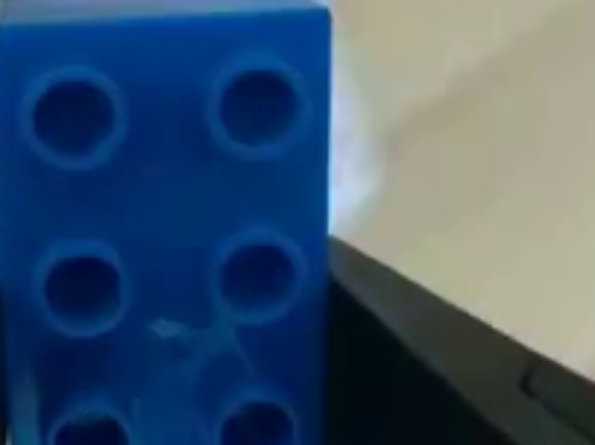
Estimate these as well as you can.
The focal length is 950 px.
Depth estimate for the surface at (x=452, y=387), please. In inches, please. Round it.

Its depth is about 3in.

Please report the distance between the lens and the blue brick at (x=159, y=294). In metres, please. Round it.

0.09m from the camera.

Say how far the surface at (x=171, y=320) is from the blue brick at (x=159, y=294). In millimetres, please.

It comes to 3mm.

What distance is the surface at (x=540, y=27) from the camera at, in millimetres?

About 281mm from the camera.

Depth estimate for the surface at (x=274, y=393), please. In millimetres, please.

94mm, roughly.

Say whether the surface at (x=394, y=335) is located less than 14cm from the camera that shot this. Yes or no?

yes

